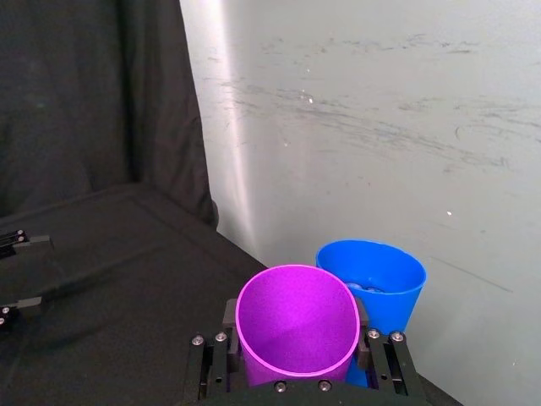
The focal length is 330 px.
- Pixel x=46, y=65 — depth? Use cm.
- 64.7 centimeters
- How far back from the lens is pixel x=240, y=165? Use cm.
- 101.7 centimeters
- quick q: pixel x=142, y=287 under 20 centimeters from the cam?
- nope
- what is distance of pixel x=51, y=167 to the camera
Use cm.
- 71.0 centimeters
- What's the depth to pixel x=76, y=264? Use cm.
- 51.8 centimeters
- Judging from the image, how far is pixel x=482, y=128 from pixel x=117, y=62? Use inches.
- 28.0 inches
